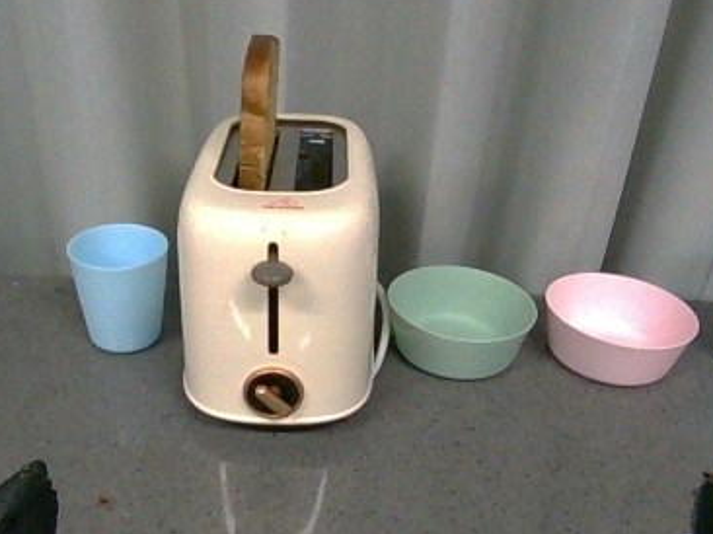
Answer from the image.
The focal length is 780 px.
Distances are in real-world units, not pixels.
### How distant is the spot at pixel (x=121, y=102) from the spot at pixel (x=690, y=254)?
approximately 0.52 m

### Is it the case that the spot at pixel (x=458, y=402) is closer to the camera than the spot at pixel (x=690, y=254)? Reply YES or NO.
YES

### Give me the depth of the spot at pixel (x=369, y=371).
approximately 0.54 m

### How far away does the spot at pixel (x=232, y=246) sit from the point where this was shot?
approximately 0.46 m

